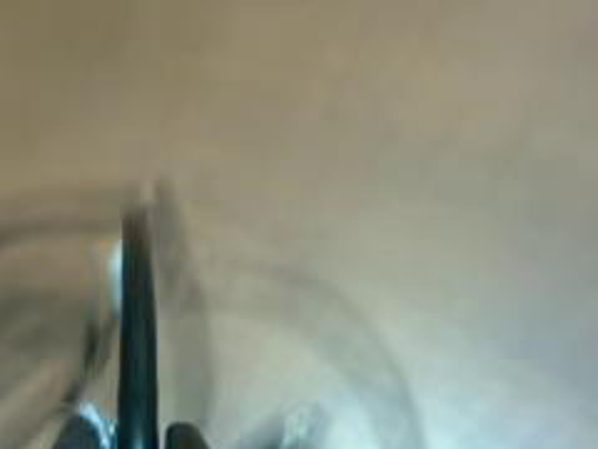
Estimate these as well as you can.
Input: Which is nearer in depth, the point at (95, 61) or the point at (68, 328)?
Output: The point at (68, 328).
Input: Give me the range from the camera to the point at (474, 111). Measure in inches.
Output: 16.5 inches.
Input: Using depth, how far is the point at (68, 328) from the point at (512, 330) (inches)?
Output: 7.7 inches.
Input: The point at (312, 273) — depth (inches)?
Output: 15.1 inches.
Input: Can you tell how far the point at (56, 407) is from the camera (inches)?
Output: 14.0 inches.
